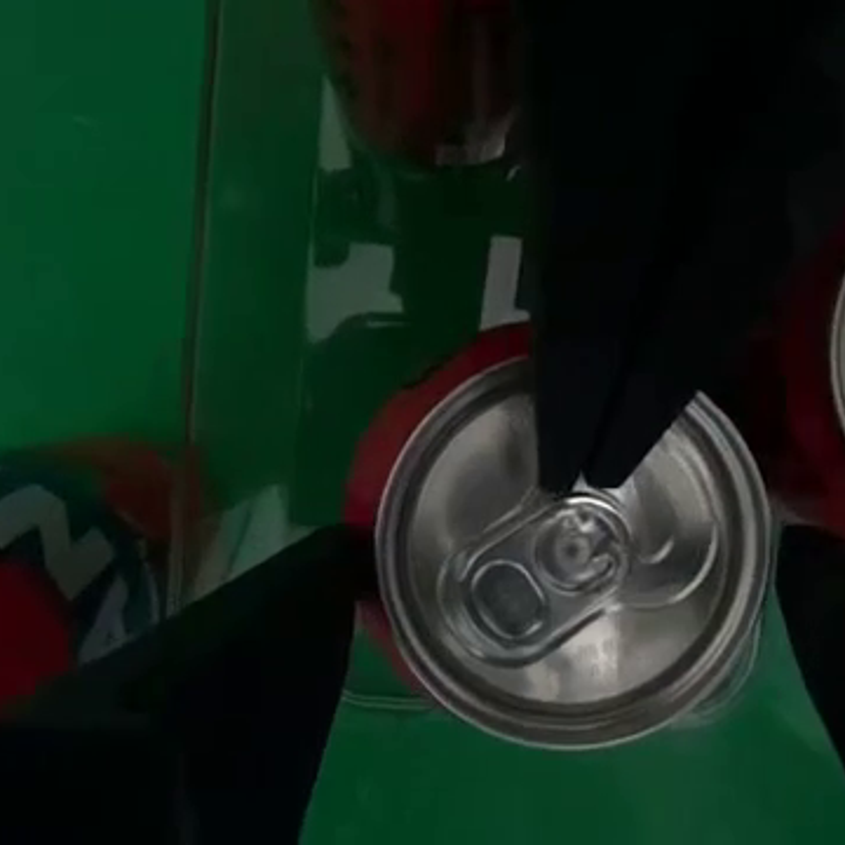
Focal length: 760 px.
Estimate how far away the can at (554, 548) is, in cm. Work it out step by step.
True size ≈ 6.0 cm
Edge pixels: (353, 470), (758, 627)
Size in the image = √((758 − 353)² + (627 − 470)²) = 434 px
Depth = focal length × true size / size in the image = 760 × 6.0 / 434 = 10.5 cm
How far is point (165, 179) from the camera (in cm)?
21.3
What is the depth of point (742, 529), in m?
0.100
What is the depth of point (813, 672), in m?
0.096
